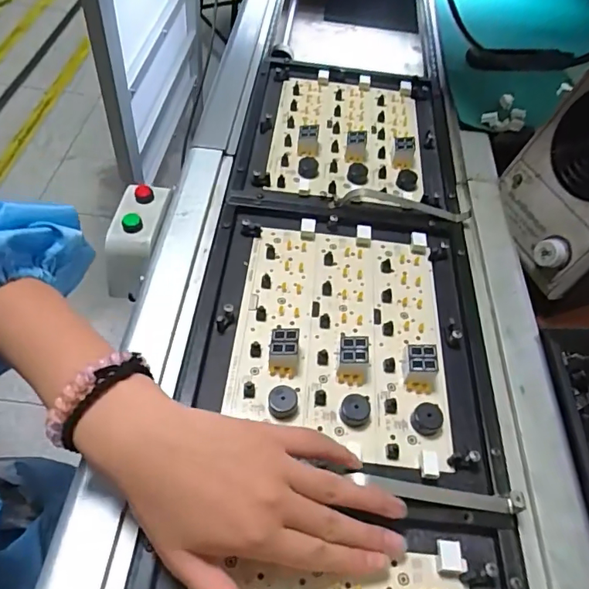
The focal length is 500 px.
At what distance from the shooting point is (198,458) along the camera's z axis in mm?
264

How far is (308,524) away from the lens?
27.9 cm

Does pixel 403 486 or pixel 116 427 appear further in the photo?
pixel 403 486

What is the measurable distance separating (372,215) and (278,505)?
1.014ft

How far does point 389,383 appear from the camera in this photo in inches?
15.21

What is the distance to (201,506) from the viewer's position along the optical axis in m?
0.257

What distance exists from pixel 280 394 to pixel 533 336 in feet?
0.723

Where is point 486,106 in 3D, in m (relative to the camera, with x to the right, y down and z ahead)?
(0.242, -0.237, 0.624)

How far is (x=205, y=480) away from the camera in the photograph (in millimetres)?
259

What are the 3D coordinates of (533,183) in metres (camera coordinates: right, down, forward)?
(0.263, -0.122, 0.546)

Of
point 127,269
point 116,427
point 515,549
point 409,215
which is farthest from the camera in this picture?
point 409,215

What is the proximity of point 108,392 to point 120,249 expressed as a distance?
0.649 feet

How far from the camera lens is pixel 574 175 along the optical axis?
0.502 m

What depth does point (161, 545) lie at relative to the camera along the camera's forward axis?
26.2 centimetres

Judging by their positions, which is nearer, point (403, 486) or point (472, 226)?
point (403, 486)

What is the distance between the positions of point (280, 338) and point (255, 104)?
0.339 meters

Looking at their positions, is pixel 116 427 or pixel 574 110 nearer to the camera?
pixel 116 427

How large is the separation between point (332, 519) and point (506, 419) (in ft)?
0.528

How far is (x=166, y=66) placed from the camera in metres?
1.192

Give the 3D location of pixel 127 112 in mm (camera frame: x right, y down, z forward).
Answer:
(-345, -377, 1027)

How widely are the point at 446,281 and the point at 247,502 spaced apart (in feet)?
0.921

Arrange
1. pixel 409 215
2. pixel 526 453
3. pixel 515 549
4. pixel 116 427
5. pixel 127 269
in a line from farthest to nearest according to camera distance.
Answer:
pixel 409 215, pixel 127 269, pixel 526 453, pixel 515 549, pixel 116 427

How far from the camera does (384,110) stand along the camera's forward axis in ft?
1.995
